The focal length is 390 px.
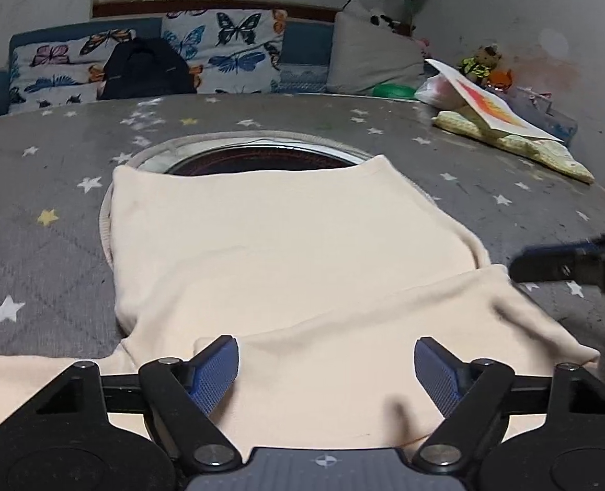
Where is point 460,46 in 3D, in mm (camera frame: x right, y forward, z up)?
(969, 2049, 1250)

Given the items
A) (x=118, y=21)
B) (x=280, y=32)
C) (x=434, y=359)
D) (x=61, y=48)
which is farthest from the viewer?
(x=280, y=32)

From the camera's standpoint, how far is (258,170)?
1.278ft

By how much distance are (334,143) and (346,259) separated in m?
0.235

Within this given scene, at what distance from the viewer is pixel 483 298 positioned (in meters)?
0.239

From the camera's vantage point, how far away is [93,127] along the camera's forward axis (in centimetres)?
43.6

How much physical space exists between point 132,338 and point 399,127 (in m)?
0.513

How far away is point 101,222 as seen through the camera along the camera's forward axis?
277mm

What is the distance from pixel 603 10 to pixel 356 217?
1.936 meters

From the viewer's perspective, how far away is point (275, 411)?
165 mm

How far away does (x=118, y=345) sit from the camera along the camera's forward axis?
17.4 cm

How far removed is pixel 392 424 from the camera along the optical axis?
16.6 centimetres

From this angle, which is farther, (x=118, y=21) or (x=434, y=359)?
(x=118, y=21)

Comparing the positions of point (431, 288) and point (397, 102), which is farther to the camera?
point (397, 102)

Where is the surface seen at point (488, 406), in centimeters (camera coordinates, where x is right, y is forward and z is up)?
(3.9, 7.1, -3.5)

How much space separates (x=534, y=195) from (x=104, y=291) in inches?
19.55

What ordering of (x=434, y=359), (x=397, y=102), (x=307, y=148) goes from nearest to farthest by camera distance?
(x=434, y=359) → (x=307, y=148) → (x=397, y=102)

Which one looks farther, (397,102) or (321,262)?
(397,102)

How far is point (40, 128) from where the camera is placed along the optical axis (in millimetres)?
423

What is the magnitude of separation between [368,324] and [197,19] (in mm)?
1826

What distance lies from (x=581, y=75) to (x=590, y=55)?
119 mm

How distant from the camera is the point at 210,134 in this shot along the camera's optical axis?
1.461ft

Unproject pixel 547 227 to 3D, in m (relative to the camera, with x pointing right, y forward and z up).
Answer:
(0.275, 0.375, 0.021)
